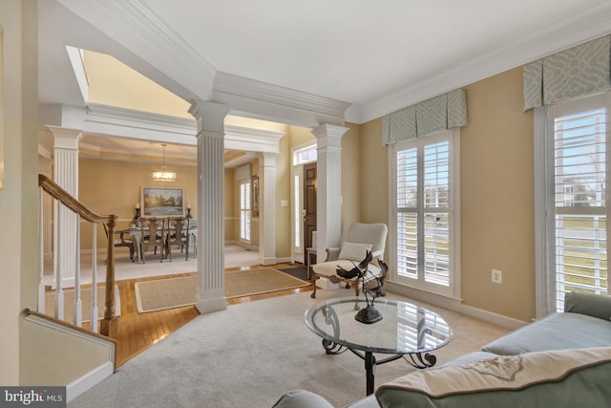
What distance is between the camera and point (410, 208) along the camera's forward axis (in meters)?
3.71

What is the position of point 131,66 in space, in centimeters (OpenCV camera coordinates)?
(-152, -120, 249)

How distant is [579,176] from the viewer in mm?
2342

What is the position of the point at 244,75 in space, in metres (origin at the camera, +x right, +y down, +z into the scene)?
(-0.71, -1.49, 3.33)

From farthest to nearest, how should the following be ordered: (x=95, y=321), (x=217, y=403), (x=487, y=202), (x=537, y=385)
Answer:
(x=487, y=202), (x=95, y=321), (x=217, y=403), (x=537, y=385)

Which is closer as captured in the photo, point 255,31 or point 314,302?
point 255,31

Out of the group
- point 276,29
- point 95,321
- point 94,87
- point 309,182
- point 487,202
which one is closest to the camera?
point 95,321

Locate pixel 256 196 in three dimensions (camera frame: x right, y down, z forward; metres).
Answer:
(-1.30, -0.20, 7.56)

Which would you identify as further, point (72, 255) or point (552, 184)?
point (72, 255)

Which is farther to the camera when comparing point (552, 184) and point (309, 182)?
point (309, 182)

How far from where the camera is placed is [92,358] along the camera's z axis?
1.88 m

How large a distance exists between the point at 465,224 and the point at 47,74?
4.69m

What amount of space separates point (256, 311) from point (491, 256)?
2.58 m

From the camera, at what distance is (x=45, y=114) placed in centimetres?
395

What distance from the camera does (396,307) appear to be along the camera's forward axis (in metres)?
2.23

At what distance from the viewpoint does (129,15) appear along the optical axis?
208 centimetres

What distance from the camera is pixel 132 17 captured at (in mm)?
2105

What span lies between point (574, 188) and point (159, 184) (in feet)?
27.6

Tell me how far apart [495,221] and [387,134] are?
1761 millimetres

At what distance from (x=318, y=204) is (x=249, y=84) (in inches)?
74.8

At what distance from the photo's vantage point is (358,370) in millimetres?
2068

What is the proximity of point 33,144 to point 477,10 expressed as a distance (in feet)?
10.3

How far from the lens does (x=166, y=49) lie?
251 centimetres
